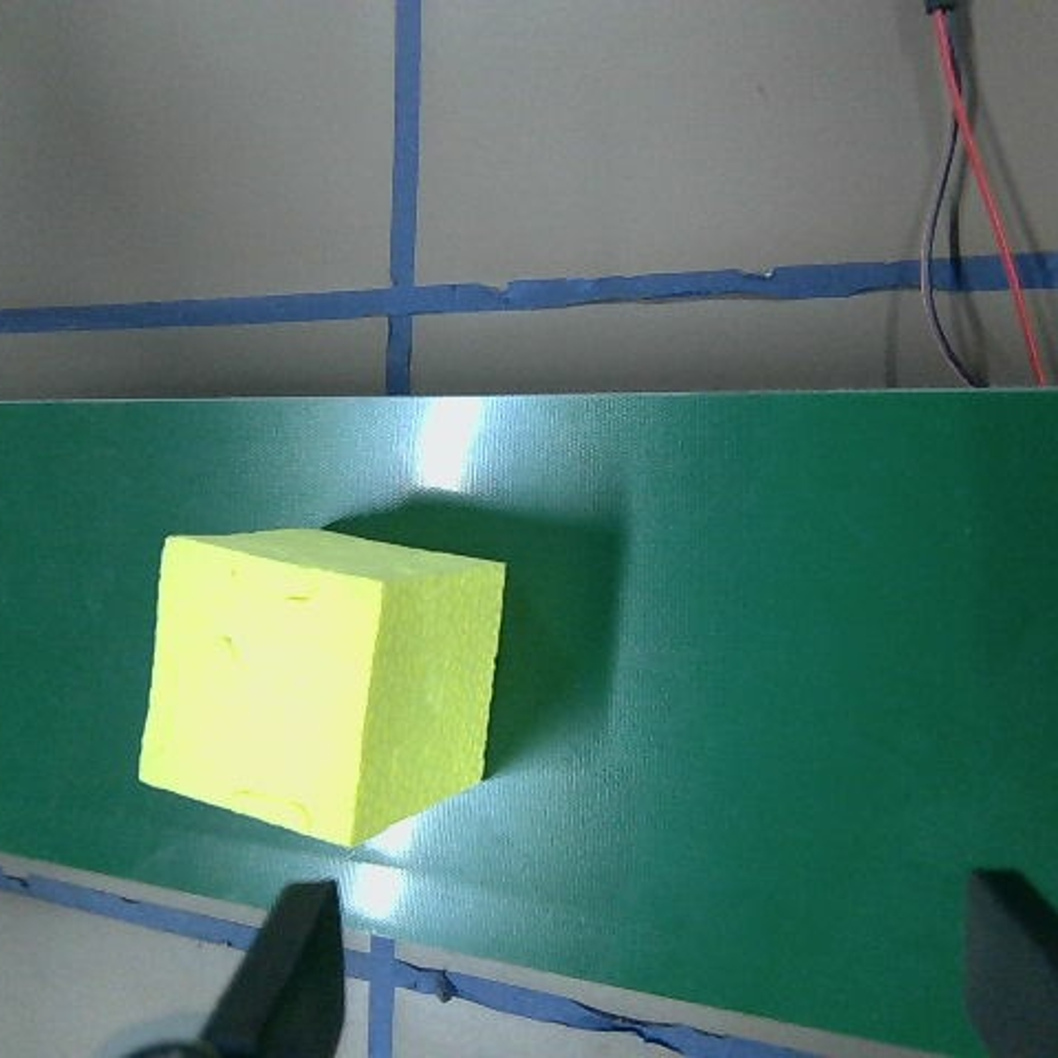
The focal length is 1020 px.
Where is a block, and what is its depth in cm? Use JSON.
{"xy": [325, 671], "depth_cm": 22.4}
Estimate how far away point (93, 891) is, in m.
0.417
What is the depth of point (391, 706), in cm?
22.9
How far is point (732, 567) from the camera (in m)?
0.247
